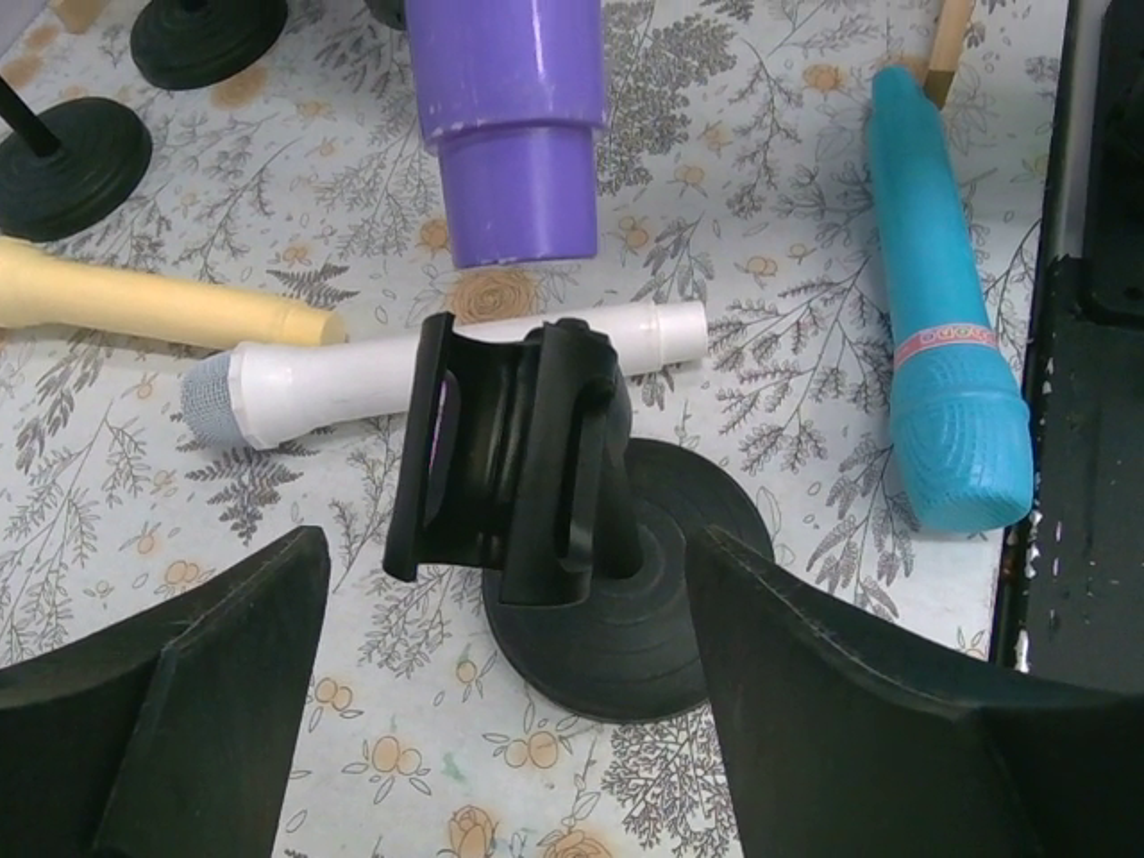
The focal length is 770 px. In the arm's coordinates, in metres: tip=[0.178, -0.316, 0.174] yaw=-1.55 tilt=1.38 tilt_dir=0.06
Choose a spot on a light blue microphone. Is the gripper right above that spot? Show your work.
Light blue microphone: at (962, 445)
Going straight down, the gripper lands at: (510, 533)
Error right in the image ≈ 0.130 m
Error up in the image ≈ 0.068 m
Image right, in the arm's axes = (cos(yaw), sin(yaw)) = (cos(-1.55), sin(-1.55)) = (0.021, -1.000)
Image up, in the arm's axes = (-sin(yaw), cos(yaw)) = (1.000, 0.021)
Move = error right × image right + error up × image up = 0.130 × (0.021, -1.000) + 0.068 × (1.000, 0.021) = (0.071, -0.129) m
New position = tip + move = (0.178, -0.316) + (0.071, -0.129) = (0.249, -0.445) m
Length of the move = √(0.071² + (-0.129)²) = 0.147 m
Lined up (within 0.02 m)? 0.147 ≥ 0.02, so no
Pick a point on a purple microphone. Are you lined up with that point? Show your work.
Purple microphone: at (510, 84)
Going straight down, the gripper lands at: (510, 533)
Error right in the image ≈ 0.013 m
Error up in the image ≈ 0.044 m
Image right, in the arm's axes = (cos(yaw), sin(yaw)) = (cos(-1.55), sin(-1.55)) = (0.021, -1.000)
Image up, in the arm's axes = (-sin(yaw), cos(yaw)) = (1.000, 0.021)
Move = error right × image right + error up × image up = 0.013 × (0.021, -1.000) + 0.044 × (1.000, 0.021) = (0.044, -0.012) m
New position = tip + move = (0.178, -0.316) + (0.044, -0.012) = (0.222, -0.328) m
Length of the move = √(0.044² + (-0.012)²) = 0.046 m
Lined up (within 0.02 m)? 0.046 ≥ 0.02, so no
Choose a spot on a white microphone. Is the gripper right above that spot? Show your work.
White microphone: at (269, 392)
Going straight down, the gripper lands at: (510, 533)
Error right in the image ≈ -0.134 m
Error up in the image ≈ 0.122 m
Image right, in the arm's axes = (cos(yaw), sin(yaw)) = (cos(-1.55), sin(-1.55)) = (0.021, -1.000)
Image up, in the arm's axes = (-sin(yaw), cos(yaw)) = (1.000, 0.021)
Move = error right × image right + error up × image up = -0.134 × (0.021, -1.000) + 0.122 × (1.000, 0.021) = (0.119, 0.137) m
New position = tip + move = (0.178, -0.316) + (0.119, 0.137) = (0.297, -0.179) m
Length of the move = √(0.119² + 0.137²) = 0.181 m
Lined up (within 0.02 m)? 0.181 ≥ 0.02, so no
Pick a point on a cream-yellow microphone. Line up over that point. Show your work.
Cream-yellow microphone: at (20, 286)
Going straight down, the gripper lands at: (510, 533)
Error right in the image ≈ -0.292 m
Error up in the image ≈ 0.205 m
Image right, in the arm's axes = (cos(yaw), sin(yaw)) = (cos(-1.55), sin(-1.55)) = (0.021, -1.000)
Image up, in the arm's axes = (-sin(yaw), cos(yaw)) = (1.000, 0.021)
Move = error right × image right + error up × image up = -0.292 × (0.021, -1.000) + 0.205 × (1.000, 0.021) = (0.199, 0.296) m
New position = tip + move = (0.178, -0.316) + (0.199, 0.296) = (0.377, -0.020) m
Length of the move = √(0.199² + 0.296²) = 0.357 m
Lined up before the move (within 0.02 m)? 0.357 ≥ 0.02, so no
